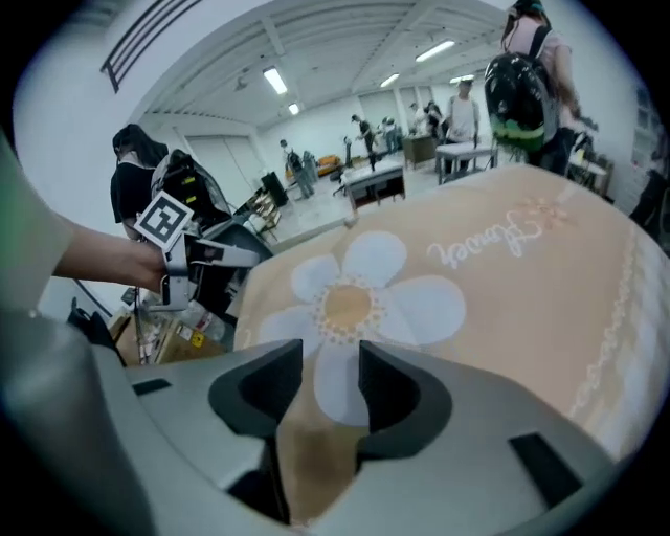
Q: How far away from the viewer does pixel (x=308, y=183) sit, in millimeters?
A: 4115mm
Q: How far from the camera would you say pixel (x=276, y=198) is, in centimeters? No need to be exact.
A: 451cm
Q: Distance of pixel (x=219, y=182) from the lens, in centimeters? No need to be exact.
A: 258cm
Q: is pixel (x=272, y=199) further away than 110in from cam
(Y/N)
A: Y
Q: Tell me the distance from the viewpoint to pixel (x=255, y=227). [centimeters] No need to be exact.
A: 243cm
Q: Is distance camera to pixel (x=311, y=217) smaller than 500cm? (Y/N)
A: Y
